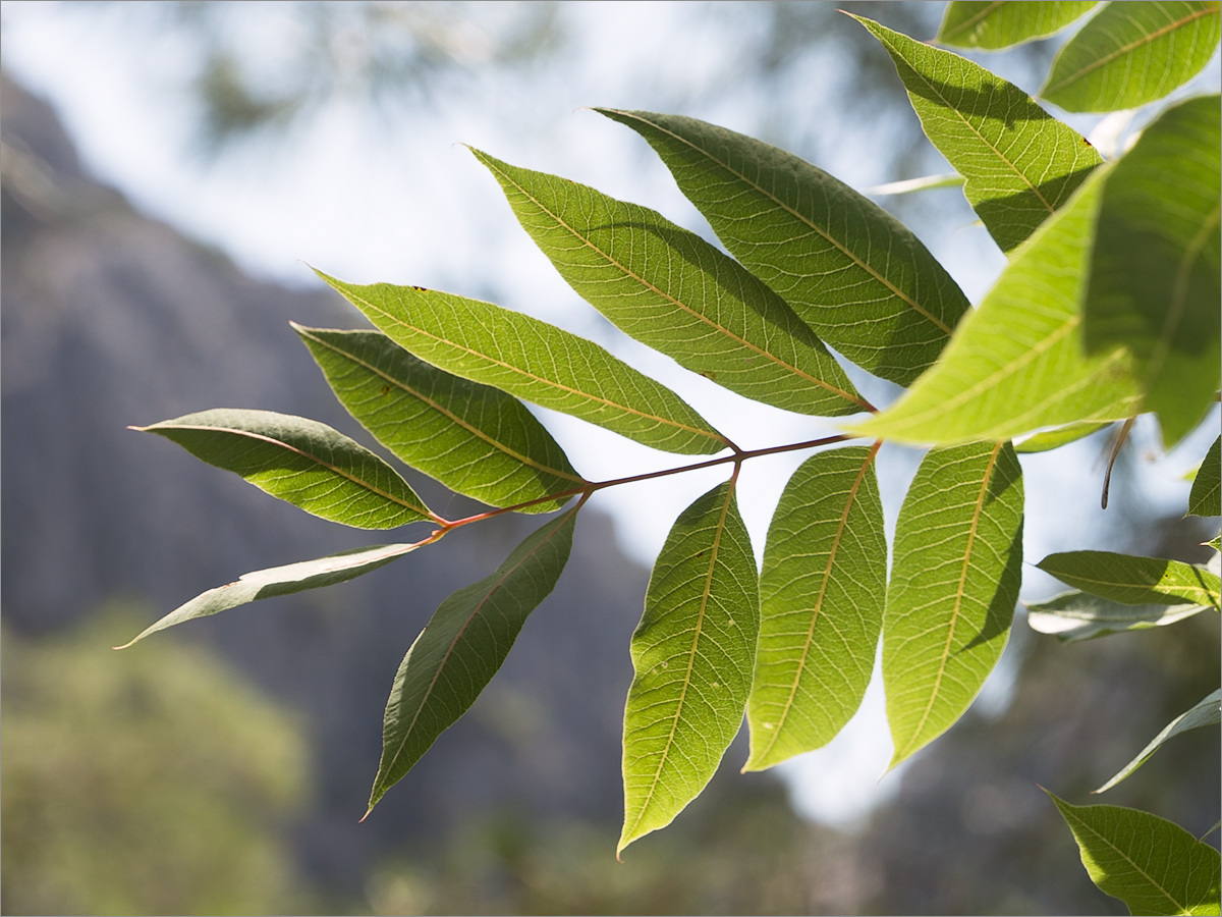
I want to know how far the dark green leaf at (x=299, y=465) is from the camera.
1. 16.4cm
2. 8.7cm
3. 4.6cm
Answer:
1. 16.4cm
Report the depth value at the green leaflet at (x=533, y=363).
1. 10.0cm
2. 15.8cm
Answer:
2. 15.8cm
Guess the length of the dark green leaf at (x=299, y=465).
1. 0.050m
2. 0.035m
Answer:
1. 0.050m
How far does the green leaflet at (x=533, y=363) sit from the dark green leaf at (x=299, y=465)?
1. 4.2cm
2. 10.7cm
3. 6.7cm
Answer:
1. 4.2cm
